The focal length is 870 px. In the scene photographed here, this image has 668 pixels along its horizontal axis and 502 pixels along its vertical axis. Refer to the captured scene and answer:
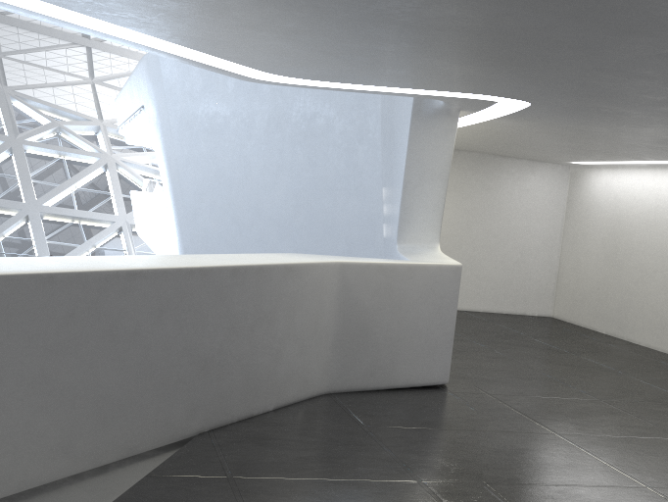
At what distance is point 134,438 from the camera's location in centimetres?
770

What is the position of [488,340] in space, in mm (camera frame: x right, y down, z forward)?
(2987, 1735, 16917)

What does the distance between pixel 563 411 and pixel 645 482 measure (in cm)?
280

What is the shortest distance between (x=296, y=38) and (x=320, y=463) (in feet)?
12.7

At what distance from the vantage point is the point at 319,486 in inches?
293

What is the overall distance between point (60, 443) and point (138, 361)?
3.37ft

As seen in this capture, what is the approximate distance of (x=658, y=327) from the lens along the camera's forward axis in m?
18.2

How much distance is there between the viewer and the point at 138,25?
7.45m

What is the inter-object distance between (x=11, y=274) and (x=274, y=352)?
12.9ft

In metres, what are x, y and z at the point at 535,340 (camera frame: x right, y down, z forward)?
(4.06, 1.81, 17.64)

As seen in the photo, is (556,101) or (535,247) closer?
(556,101)

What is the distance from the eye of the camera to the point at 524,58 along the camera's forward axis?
7.86m

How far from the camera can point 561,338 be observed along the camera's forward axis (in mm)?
18361

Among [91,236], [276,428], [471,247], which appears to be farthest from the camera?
[91,236]

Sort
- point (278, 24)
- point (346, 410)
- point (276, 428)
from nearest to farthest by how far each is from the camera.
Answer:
point (278, 24) < point (276, 428) < point (346, 410)

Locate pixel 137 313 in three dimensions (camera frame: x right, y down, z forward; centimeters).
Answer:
(-170, 54, 751)

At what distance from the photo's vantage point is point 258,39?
7706 mm

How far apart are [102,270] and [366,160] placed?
402 inches

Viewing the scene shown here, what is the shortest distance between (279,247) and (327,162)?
2294mm

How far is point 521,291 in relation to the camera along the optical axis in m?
21.8

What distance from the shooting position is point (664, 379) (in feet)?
48.3

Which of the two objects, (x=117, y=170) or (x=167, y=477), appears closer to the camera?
(x=167, y=477)
